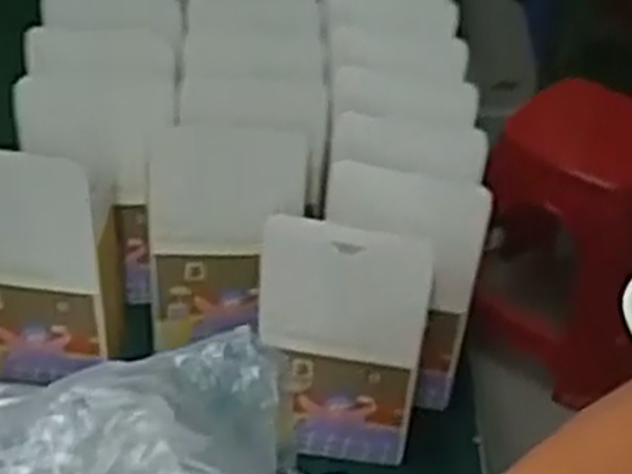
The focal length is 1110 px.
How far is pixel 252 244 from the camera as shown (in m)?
0.893

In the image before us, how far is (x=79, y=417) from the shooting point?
72.4cm

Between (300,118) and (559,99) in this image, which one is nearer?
(300,118)

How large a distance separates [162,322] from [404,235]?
0.257 metres

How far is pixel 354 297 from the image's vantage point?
2.536ft

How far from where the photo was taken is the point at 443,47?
0.958m

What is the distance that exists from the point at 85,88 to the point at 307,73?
0.174 m

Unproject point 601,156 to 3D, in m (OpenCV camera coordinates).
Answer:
(0.443, -0.125, 1.705)

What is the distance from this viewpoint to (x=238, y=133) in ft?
2.659

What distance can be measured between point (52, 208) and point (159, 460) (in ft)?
0.670

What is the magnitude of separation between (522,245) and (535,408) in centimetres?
30.3

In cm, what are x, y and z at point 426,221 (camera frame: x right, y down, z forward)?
(7.7, -1.1, 76.9)

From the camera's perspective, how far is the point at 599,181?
66.73 inches

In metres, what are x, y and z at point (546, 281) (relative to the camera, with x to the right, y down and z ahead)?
(0.360, 0.069, 1.713)

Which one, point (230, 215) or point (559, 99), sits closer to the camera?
point (230, 215)

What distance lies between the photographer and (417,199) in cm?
78.6

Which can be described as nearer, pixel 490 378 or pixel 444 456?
pixel 444 456

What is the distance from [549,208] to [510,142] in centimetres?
12.1

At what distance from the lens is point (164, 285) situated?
2.911 ft

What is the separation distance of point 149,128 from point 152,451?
27.9 centimetres

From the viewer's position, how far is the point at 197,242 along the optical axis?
0.877 m
